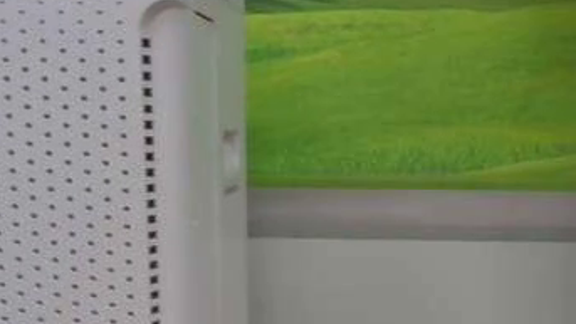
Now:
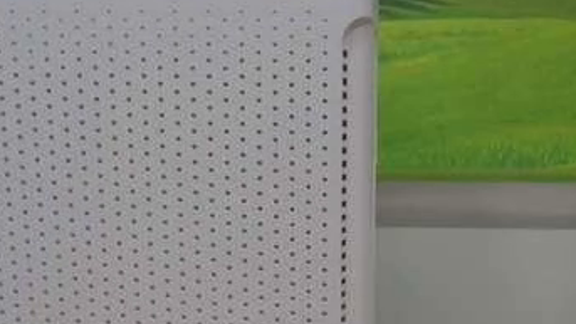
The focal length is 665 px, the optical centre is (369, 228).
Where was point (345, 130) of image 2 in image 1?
[148, 131]
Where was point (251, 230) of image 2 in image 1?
[44, 249]
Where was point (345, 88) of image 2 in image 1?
[147, 83]
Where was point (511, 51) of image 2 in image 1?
[419, 45]
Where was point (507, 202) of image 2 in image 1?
[419, 211]
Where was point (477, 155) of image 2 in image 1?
[385, 159]
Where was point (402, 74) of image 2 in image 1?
[301, 71]
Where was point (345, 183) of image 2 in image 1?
[150, 195]
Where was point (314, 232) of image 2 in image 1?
[117, 251]
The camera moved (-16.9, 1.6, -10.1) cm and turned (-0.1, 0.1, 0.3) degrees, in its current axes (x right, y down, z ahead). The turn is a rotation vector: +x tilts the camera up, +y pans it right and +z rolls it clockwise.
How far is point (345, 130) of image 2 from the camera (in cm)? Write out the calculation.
Match in image 1: (148, 131)
Lens distortion: small
Corrected for the turn = (148, 131) rotated by (0.1, -0.1, -0.3) degrees = (146, 131)
Parallax in x = 146 − 345 = -199 px
Pixels from centre = 146 − 369 = -223 px
Depth = (focal length × move right − pixels from centre × move ahead) / parallax = (665 × (-16.9) − (-223) × (-10.1)) / (-199) = (-11238.5 − 2252.3) / (-199) = -13490.8 / (-199) = 67.8 cm
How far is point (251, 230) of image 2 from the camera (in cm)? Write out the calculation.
Match in image 1: (44, 249)
Lens distortion: small
Corrected for the turn = (44, 249) rotated by (0.1, -0.1, -0.3) degrees = (43, 250)
Parallax in x = 43 − 251 = -208 px
Pixels from centre = 43 − 369 = -326 px
Depth = (focal length × move right − pixels from centre × move ahead) / parallax = (665 × (-16.9) − (-326) × (-10.1)) / (-208) = (-11238.5 − 3292.6) / (-208) = -14531.1 / (-208) = 69.9 cm
